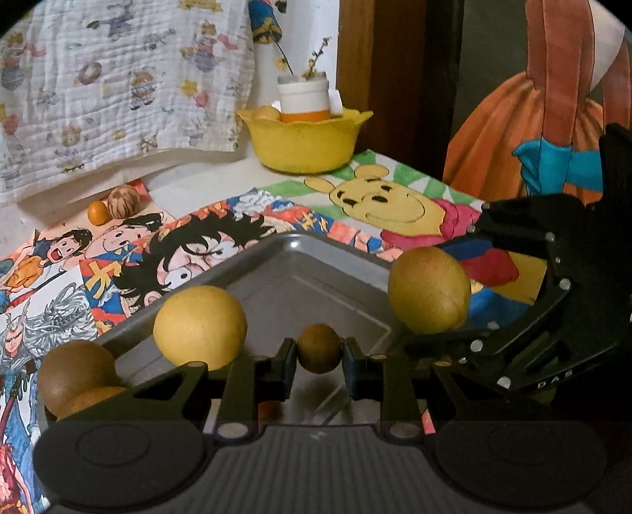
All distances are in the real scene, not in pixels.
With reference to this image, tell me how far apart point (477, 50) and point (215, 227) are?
64.3 centimetres

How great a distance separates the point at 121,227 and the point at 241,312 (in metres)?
0.278

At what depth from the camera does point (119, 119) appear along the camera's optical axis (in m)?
0.303

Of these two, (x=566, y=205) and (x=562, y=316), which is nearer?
(x=562, y=316)

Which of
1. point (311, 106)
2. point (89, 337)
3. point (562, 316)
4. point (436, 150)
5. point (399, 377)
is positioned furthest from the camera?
point (436, 150)

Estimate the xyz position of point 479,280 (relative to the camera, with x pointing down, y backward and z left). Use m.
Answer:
(0.007, -0.271, -0.167)

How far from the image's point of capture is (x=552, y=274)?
13.1 cm

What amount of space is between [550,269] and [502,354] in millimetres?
64

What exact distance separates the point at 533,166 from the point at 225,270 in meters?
0.628

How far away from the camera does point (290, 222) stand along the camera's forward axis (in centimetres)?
33.1

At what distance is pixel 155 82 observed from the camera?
309 mm

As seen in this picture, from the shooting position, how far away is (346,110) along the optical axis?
1.608 feet

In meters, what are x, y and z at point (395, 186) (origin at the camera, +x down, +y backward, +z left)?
(-0.137, -0.434, -0.121)

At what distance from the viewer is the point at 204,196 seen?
397 millimetres

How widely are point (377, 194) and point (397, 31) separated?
1.231ft

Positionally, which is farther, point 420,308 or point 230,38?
point 230,38

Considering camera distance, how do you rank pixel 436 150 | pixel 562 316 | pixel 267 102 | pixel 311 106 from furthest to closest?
pixel 436 150 > pixel 267 102 > pixel 311 106 > pixel 562 316

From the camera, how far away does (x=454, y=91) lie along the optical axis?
0.521m

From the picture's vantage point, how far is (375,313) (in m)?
0.227

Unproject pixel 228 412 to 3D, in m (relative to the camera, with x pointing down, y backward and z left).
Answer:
(0.036, -0.068, 0.023)

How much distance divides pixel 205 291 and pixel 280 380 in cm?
9.0

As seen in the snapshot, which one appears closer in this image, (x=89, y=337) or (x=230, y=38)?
(x=89, y=337)

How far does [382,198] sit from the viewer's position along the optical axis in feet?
1.335
